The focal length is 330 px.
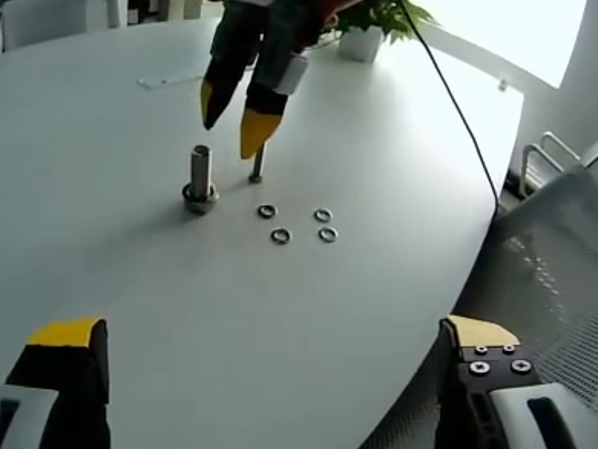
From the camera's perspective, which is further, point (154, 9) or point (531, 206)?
point (154, 9)

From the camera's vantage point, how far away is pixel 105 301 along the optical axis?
8.69 inches

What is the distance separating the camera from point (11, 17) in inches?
21.78

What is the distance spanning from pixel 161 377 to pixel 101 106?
1.455 feet

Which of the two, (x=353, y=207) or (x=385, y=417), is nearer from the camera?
(x=385, y=417)

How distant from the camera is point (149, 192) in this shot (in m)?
0.321

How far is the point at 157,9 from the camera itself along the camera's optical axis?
122.93 inches

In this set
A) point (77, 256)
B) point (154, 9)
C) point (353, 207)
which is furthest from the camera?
point (154, 9)

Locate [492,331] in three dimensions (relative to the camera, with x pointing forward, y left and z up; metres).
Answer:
(0.099, -0.071, -0.041)

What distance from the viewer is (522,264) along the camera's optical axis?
0.367m

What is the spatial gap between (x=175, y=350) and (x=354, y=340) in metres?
0.140

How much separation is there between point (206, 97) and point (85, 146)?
21.3 centimetres

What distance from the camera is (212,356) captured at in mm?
217

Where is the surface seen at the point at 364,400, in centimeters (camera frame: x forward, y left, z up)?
(21.6, -5.2, -13.3)

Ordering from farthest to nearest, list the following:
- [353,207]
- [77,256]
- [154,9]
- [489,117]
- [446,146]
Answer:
[154,9]
[489,117]
[446,146]
[353,207]
[77,256]

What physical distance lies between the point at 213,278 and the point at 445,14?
283.3cm

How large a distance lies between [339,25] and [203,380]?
38.63 inches

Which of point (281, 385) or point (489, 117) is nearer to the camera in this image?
point (281, 385)

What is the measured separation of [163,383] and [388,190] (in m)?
0.348

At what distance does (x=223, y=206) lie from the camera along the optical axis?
33.2 cm

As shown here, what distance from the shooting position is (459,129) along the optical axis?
0.684 metres

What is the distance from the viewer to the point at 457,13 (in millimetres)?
2002

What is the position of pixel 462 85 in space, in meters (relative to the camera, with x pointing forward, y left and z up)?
(1.104, -0.677, 0.533)
